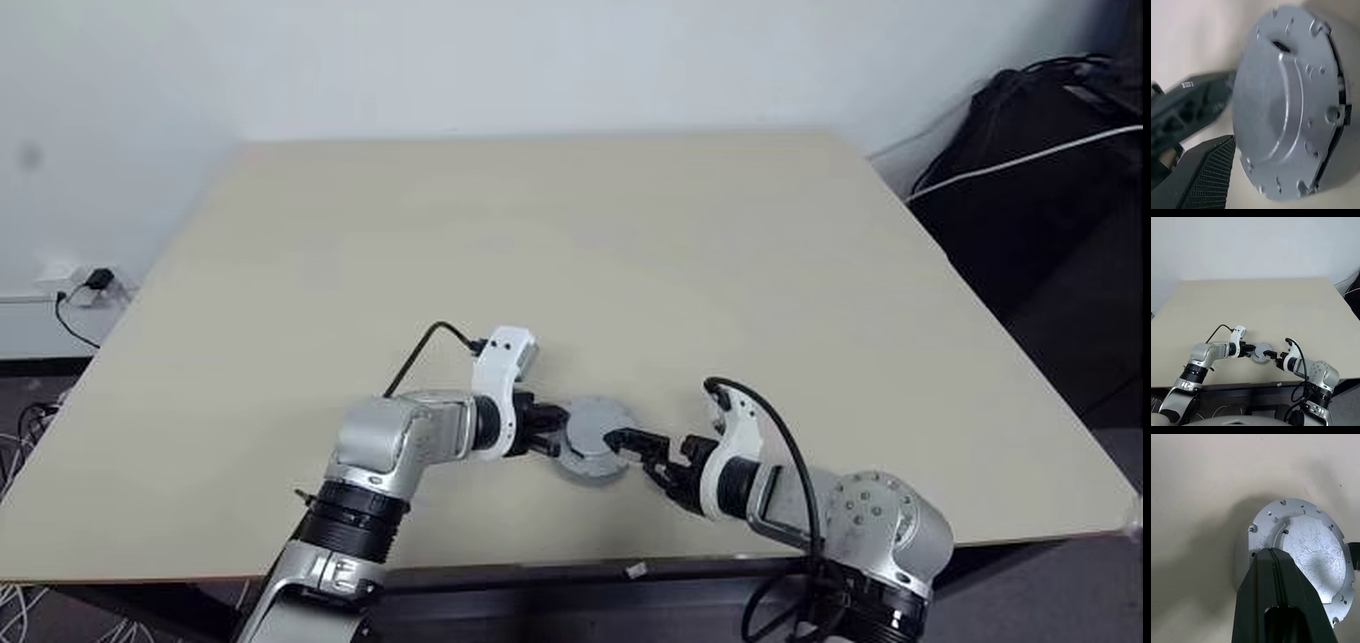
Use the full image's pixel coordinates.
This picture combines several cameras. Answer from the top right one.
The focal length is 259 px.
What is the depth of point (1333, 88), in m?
0.09
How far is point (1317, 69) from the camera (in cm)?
9.0
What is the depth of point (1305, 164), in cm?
9.5
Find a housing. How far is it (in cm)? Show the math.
Position in the image: (1359, 95)
Edge pixels: (1307, 10), (1307, 196)
Span in the image = 196 - 10 = 186 px
Actual span ≈ 6.9 cm
Depth = focal length * actual span / span in the image = 259 * 6.9 / 186 = 9.6 cm
